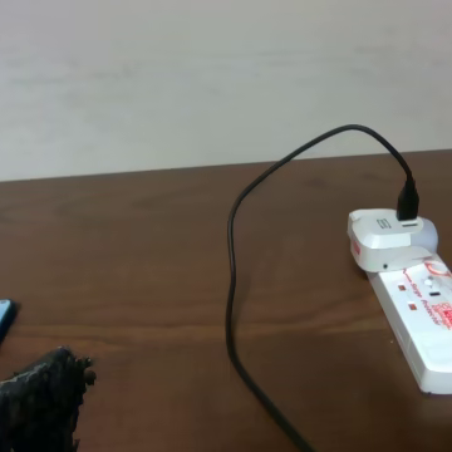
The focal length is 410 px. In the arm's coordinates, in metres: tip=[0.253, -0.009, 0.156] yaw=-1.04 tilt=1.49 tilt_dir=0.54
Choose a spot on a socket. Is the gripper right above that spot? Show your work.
Socket: at (430, 308)
Where the gripper would land: below the image
Gap right in the image ~ 0.119 m
Gap up in the image ~ 0.175 m
Image right, in the arm's axes = (cos(yaw), sin(yaw)) = (cos(-1.04), sin(-1.04)) = (0.506, -0.862)
Image up, in the arm's axes = (-sin(yaw), cos(yaw)) = (0.862, 0.506)
Move = gap right * image right + gap up * image up = 0.119 * (0.506, -0.862) + 0.175 * (0.862, 0.506) = (0.211, -0.014) m
Target = tip + move = (0.253, -0.009) + (0.211, -0.014) = (0.464, -0.023) m
Length of the move = sqrt(0.211**2 + (-0.014)**2) = 0.211 m
Lined up (within 0.02 m)? 0.211 >= 0.02, so no
